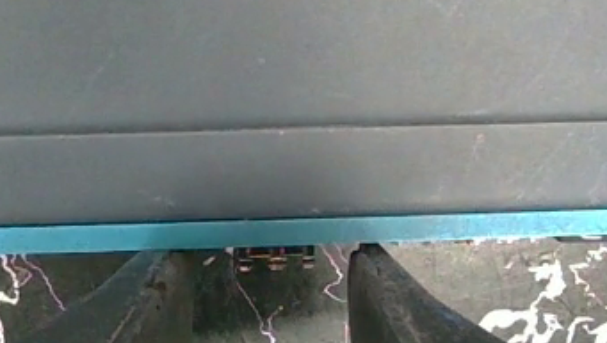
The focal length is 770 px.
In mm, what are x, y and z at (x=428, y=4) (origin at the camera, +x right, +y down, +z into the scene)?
(20, -26, 122)

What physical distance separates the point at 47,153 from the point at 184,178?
0.073ft

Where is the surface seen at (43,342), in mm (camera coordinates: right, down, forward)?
(-31, 21, 92)

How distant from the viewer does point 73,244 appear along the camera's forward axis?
0.127m

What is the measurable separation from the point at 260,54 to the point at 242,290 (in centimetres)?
7.4

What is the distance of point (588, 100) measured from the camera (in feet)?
0.421

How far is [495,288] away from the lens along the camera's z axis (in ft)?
0.605

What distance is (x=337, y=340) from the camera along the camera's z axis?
0.184 metres

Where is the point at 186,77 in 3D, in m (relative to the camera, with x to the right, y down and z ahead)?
(-0.019, -0.015, 0.122)

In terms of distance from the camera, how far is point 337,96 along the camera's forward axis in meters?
0.124

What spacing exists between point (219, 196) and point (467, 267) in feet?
0.258

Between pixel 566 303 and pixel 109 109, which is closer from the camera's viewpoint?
pixel 109 109

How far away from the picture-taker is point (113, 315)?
0.100m

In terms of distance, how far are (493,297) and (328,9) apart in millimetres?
94

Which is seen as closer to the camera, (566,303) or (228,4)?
(228,4)

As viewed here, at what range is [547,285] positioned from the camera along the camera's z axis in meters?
0.185

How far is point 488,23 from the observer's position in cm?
12.3

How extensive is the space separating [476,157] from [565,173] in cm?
1.6

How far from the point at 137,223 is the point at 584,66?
0.078 m

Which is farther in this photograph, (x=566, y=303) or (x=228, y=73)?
(x=566, y=303)

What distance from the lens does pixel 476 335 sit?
0.097 meters
